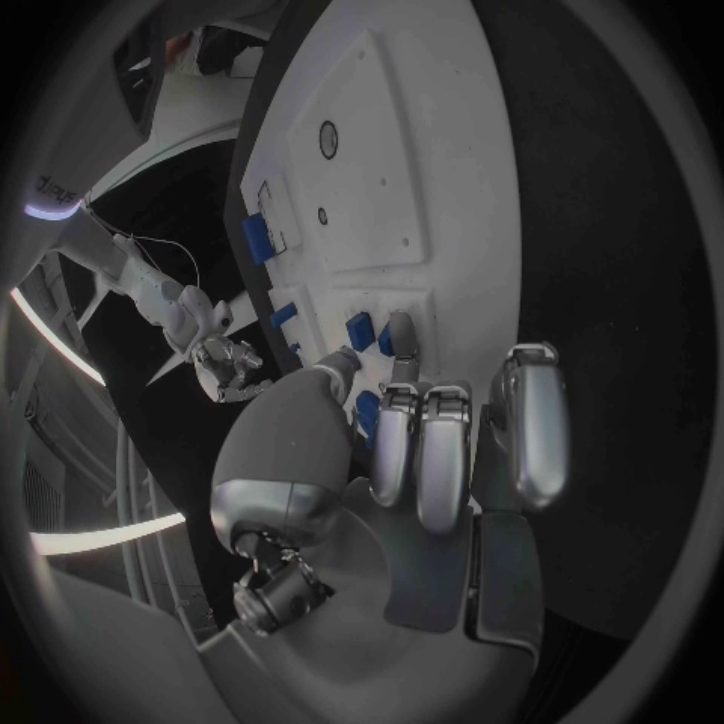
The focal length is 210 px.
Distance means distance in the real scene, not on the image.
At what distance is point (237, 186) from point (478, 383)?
0.482 m

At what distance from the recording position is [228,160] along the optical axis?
3.406 feet

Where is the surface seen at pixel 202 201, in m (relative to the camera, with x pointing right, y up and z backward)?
(-1.177, 0.942, -1.029)

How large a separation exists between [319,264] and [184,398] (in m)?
1.433

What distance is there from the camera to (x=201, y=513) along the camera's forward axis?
39.53 inches

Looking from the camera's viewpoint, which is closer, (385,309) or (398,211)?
(398,211)

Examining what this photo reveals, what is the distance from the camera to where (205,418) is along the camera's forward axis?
3.638 ft

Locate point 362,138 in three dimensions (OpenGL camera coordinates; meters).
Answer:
(-0.002, 0.104, -0.091)

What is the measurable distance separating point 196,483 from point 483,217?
1.671 metres

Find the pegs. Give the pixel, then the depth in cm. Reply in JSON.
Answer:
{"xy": [362, 331], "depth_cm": 16.0}

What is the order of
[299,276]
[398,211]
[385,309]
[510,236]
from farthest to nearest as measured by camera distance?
[299,276] > [385,309] > [398,211] > [510,236]

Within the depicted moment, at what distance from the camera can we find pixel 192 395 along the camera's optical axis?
3.505ft

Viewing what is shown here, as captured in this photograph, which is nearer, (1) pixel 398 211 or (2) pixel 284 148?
(1) pixel 398 211

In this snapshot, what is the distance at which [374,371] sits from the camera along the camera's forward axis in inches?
8.40

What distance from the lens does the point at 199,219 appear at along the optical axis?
1.054 m

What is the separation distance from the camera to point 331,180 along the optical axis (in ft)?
0.405

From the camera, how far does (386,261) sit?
12.3 cm

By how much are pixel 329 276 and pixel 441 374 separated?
0.426 ft
